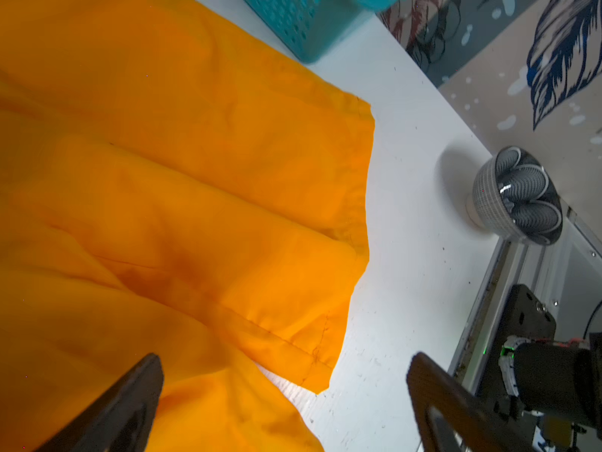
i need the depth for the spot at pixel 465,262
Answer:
It's about 331 millimetres away.
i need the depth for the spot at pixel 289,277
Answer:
It's about 203 millimetres away.
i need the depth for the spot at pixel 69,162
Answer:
It's about 147 millimetres away.
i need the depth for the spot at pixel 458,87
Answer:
It's about 442 millimetres away.
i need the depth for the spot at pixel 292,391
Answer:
It's about 208 millimetres away.
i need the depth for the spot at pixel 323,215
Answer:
It's about 249 millimetres away.
